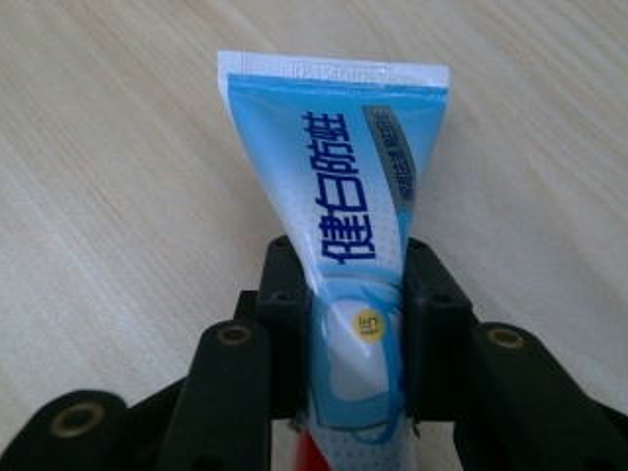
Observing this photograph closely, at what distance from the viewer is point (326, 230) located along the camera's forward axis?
0.279 ft

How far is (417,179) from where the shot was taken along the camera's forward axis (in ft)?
0.302

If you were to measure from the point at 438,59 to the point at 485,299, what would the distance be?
0.076 meters

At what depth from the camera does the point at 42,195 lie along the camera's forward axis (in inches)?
4.98

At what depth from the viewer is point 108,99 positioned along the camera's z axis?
13.3cm

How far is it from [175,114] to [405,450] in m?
0.112

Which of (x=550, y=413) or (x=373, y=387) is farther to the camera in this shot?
(x=373, y=387)

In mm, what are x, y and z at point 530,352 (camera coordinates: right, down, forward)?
(34, 18, 67)

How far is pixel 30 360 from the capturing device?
0.117m

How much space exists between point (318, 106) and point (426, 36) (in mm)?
66

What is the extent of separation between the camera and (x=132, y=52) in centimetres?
13.6

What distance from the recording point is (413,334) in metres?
0.078

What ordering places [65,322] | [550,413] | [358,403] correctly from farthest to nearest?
[65,322], [358,403], [550,413]

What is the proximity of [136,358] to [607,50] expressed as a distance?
173mm

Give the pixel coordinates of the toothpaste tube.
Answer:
(350,197)

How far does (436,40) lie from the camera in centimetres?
13.9

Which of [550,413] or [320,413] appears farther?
[320,413]

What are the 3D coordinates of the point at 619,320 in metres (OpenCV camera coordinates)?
(0.087, 0.024, 0.122)
